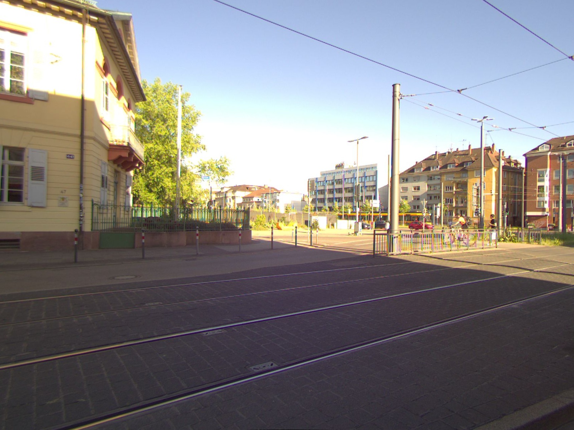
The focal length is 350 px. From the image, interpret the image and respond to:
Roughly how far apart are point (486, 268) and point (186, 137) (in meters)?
48.1

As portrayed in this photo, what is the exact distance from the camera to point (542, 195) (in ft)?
258

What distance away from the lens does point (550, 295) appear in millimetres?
6435

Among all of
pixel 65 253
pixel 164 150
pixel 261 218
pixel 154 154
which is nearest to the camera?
pixel 65 253

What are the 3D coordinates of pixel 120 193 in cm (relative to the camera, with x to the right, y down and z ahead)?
(-938, -116, 2006)

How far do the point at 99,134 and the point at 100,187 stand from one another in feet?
7.24

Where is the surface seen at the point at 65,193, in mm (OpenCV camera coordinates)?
(-8451, -775, 13619)

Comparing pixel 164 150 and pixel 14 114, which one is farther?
pixel 164 150

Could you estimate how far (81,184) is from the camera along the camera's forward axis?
1388cm

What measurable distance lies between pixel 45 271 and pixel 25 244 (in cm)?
509

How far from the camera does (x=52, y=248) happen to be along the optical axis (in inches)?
516

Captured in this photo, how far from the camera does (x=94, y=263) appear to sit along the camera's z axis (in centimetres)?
1068

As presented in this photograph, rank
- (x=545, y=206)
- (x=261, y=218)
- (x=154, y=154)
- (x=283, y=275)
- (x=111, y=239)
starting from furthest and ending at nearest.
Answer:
(x=545, y=206), (x=154, y=154), (x=261, y=218), (x=111, y=239), (x=283, y=275)

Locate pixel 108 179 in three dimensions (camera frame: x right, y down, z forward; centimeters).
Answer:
(-861, -165, 1720)

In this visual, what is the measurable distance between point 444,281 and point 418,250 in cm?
684

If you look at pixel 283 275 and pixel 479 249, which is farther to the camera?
pixel 479 249

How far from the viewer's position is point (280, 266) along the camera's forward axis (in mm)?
9325

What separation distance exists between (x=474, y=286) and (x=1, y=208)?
15.0 metres

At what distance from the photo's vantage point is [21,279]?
7714 millimetres

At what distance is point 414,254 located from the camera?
12.8m

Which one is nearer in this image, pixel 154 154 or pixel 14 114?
pixel 14 114

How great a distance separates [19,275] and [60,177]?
6342mm

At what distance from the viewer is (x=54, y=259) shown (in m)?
10.8
